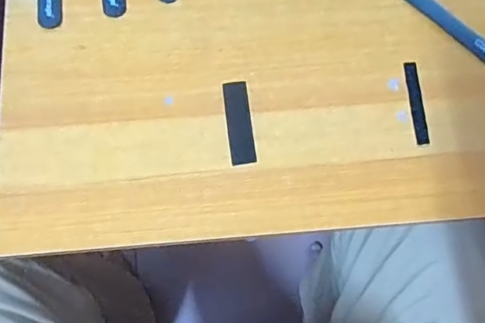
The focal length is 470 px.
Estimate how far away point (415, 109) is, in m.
0.379
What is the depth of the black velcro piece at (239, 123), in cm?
37.6
